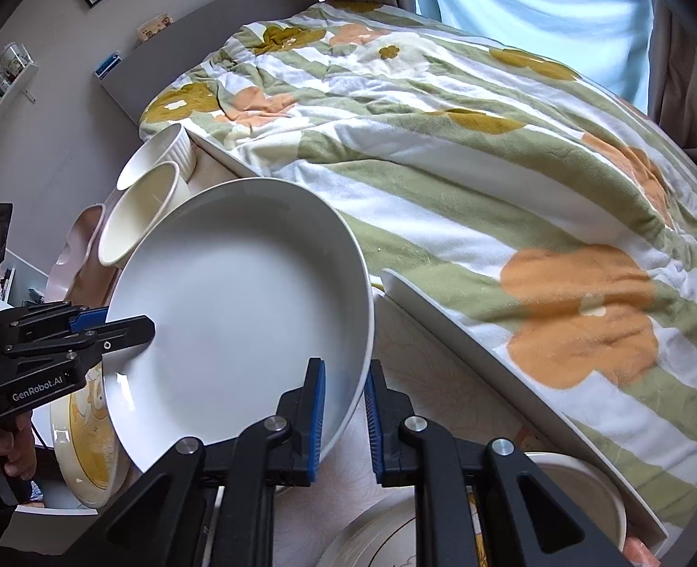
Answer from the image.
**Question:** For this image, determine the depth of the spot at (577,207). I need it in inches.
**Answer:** That's 12.3 inches.

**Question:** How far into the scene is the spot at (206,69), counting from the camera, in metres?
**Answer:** Approximately 0.765 metres.

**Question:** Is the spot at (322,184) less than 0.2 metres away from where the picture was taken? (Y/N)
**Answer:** N

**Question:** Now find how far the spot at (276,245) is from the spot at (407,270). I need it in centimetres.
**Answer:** It comes to 25.7 centimetres.

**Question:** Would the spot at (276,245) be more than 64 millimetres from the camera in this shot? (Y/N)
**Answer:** Y

